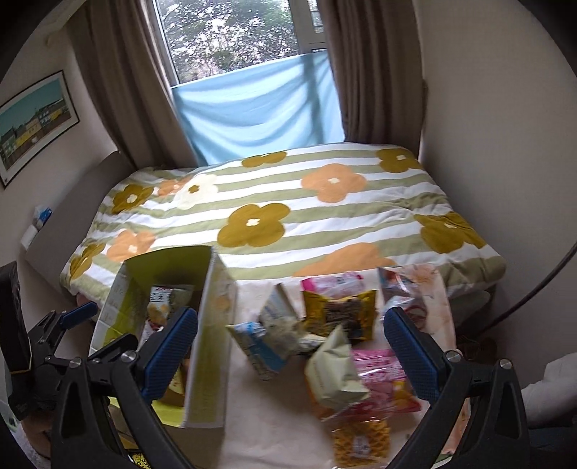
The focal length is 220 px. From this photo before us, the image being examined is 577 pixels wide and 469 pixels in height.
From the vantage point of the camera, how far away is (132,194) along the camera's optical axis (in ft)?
3.587

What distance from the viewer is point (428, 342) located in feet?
0.257

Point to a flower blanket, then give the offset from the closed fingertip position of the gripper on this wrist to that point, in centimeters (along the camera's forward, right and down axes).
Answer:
(288,202), offset (76.7, -0.2, -21.5)

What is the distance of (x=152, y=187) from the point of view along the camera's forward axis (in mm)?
1163

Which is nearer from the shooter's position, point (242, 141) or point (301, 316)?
point (301, 316)

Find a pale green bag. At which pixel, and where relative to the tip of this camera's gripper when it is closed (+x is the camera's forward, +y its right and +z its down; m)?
(335,371), offset (0.104, 0.055, 0.116)

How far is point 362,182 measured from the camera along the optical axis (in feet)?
2.945

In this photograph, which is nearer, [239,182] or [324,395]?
[324,395]

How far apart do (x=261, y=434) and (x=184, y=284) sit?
328 millimetres

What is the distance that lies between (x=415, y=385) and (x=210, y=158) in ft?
5.590

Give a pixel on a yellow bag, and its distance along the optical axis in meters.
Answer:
(339, 314), 0.311 meters

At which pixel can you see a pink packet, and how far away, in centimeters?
(382, 371), 24.3 centimeters

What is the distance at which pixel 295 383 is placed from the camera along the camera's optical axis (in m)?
0.303

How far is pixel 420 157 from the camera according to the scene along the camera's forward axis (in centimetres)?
116.2

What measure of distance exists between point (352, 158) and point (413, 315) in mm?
942

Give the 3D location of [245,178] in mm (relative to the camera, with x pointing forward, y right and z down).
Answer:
(1073, -220, -344)

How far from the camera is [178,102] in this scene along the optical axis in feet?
3.782

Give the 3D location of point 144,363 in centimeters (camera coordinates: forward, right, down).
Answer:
(6.6, -5.8, 4.7)

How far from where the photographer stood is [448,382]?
52 millimetres

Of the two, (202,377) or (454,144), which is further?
(454,144)

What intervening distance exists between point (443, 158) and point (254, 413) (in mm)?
1328
